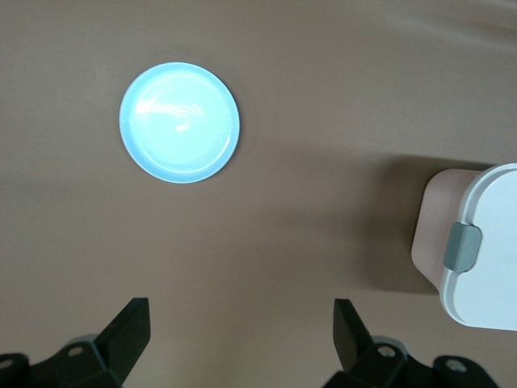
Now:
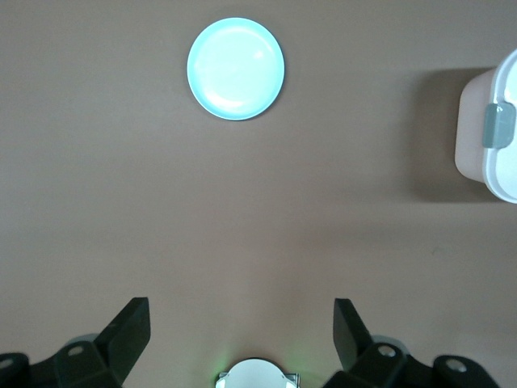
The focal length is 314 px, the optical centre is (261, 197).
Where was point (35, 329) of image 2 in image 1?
out of view
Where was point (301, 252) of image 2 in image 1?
[238, 331]
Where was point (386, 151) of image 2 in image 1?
[342, 234]
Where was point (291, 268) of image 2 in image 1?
[224, 348]
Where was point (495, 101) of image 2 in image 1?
[463, 221]
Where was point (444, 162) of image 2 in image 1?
[400, 251]
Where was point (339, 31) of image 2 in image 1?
[307, 96]
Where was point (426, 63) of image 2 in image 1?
[396, 146]
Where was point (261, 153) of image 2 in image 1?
[202, 221]
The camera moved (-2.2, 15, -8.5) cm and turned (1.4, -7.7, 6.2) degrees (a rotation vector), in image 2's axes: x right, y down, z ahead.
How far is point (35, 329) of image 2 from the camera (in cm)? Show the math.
Same point in image 1: out of view, so can't triangulate
Depth ≈ 73.7 cm
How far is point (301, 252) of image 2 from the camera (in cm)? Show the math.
Same point in image 1: (238, 331)
Lens distortion: small
Without the rotation = (238, 331) rotated by (-1.4, 7.7, -6.2) degrees = (295, 340)
Disparity in y = 340 - 252 = 88 px
Pixels from centre = 340 - 197 = 143 px
Depth = (focal length × move down - pixels from centre × move ahead) / disparity = (314 × 15 - 143 × (-8.5)) / 88 = (4710 - (-1215.5)) / 88 = 5925.5 / 88 = 67.3 cm
